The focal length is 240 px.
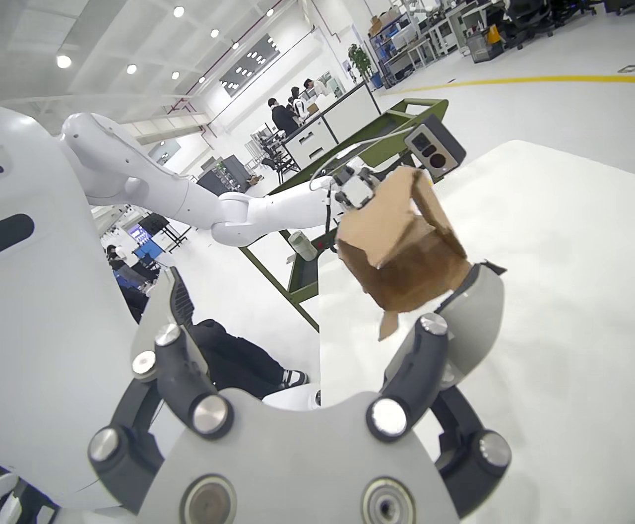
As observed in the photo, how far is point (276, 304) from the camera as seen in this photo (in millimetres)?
1775

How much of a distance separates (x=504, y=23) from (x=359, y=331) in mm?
4661

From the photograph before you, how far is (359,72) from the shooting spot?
491.8cm

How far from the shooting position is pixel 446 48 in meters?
4.155

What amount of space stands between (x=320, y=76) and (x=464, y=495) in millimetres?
6654

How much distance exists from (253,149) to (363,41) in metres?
3.225

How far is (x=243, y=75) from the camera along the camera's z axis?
5412mm

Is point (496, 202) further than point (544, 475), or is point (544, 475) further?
point (496, 202)

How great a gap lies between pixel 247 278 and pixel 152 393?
94.02 inches

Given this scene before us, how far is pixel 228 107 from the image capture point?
17.148 feet

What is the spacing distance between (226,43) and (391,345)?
7.311 m

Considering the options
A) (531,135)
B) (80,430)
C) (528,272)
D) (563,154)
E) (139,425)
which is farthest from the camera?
(531,135)

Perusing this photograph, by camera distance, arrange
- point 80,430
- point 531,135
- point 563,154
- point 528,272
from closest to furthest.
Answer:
point 80,430, point 528,272, point 563,154, point 531,135

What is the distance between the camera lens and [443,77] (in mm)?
3627

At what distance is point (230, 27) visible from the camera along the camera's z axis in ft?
16.709

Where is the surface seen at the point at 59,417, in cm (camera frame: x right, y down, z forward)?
(-25.6, 17.1, 21.5)

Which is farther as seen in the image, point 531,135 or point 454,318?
point 531,135

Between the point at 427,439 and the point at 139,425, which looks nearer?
the point at 139,425

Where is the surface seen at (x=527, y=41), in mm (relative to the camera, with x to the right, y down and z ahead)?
(2969, -2843, 2850)

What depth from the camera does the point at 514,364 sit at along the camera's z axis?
0.262 m

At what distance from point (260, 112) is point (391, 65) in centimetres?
299.7

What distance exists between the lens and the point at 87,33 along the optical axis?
3.196 metres

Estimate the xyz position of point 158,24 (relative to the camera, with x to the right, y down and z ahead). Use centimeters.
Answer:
(-269.4, -401.8, 390.0)
